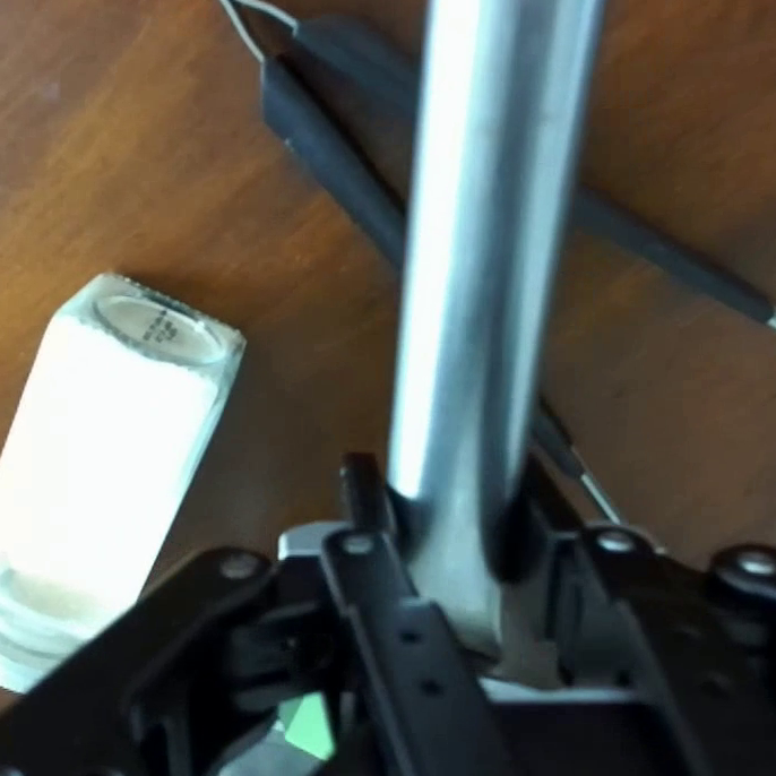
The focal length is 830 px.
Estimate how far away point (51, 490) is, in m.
0.19
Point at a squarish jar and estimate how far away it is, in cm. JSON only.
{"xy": [93, 488], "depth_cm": 19.3}
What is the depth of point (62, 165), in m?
0.20
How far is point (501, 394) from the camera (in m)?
0.14
